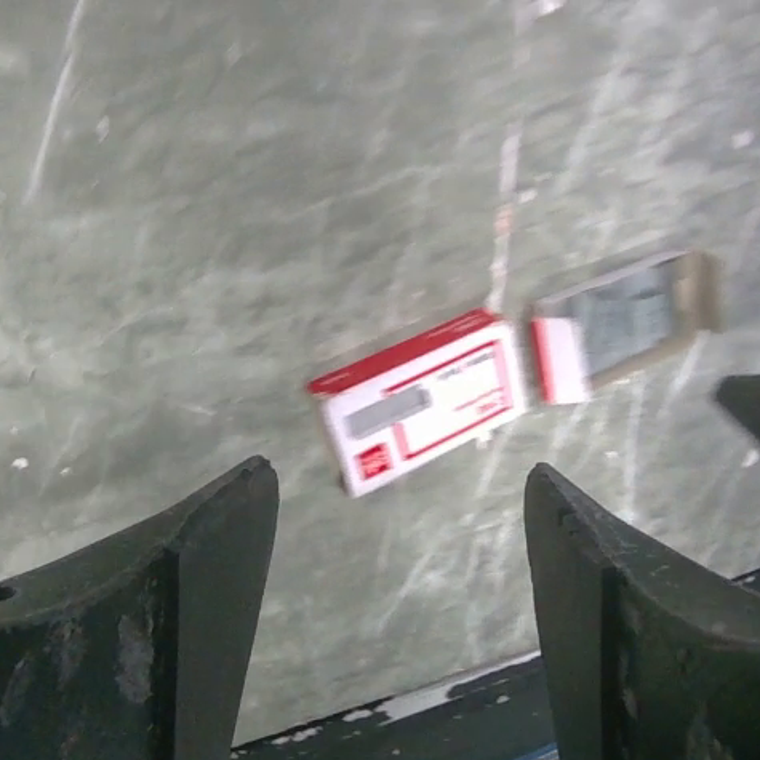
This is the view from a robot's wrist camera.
forward distance from the fingertips along the tool axis to the box near (426, 396)	58mm
the box near (426, 396) side-to-side offset from the jaws	right 5mm
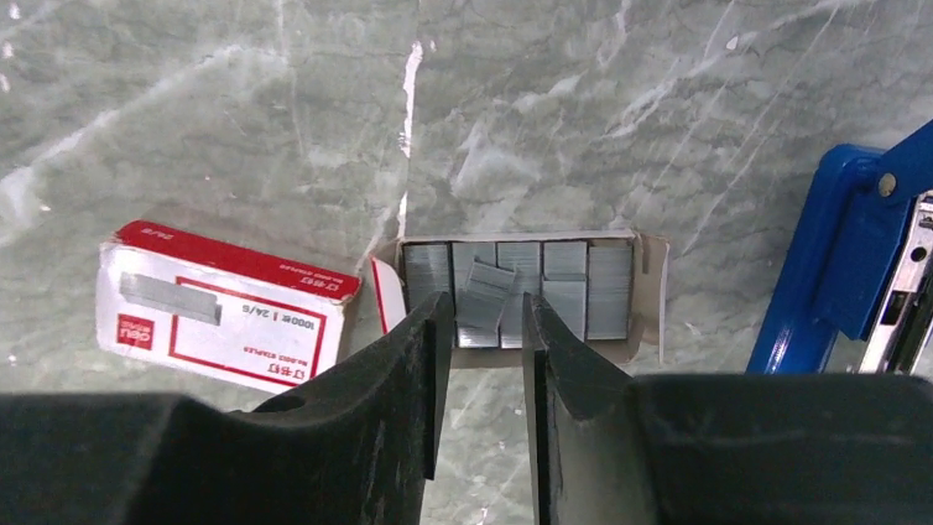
forward distance from the fingertips along the tool axis to the slim blue stapler	10mm
the slim blue stapler side-to-side offset from the jaws	right 102mm
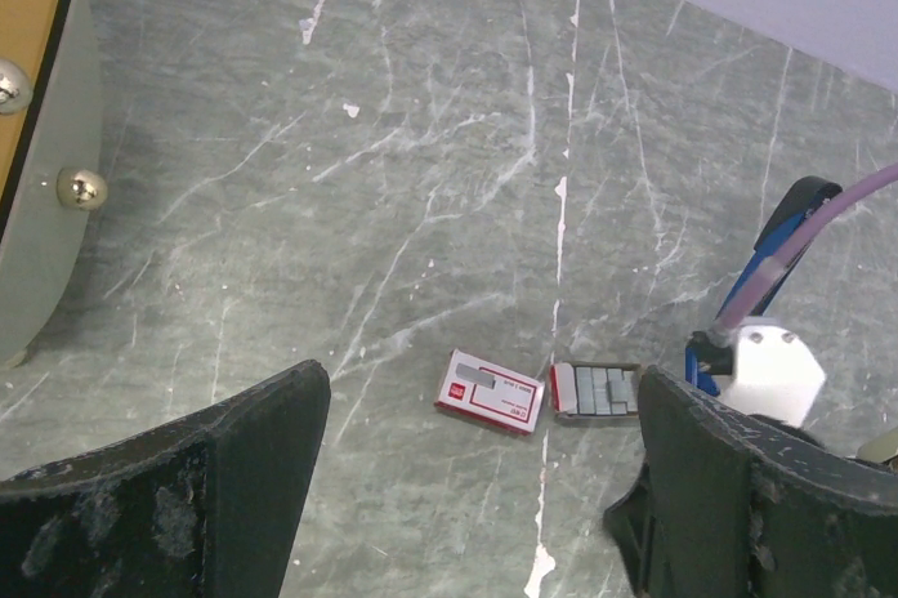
forward distance from the fingertips along the tool axis to the box near (491, 393)	112mm
